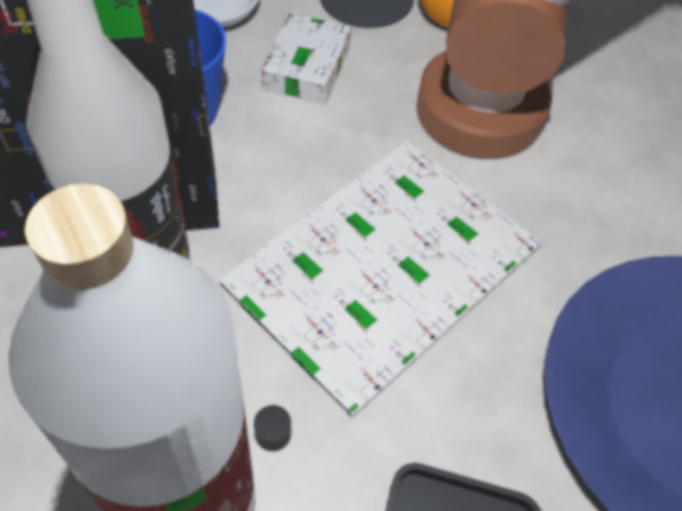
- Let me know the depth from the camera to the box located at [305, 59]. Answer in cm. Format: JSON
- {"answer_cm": 68.4}
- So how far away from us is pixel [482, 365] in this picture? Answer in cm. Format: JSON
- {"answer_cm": 55.2}
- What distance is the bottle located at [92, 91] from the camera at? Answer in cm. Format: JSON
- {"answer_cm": 37.8}
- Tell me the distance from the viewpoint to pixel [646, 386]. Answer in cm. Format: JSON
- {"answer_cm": 54.6}
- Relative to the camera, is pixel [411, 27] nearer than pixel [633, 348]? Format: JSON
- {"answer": false}
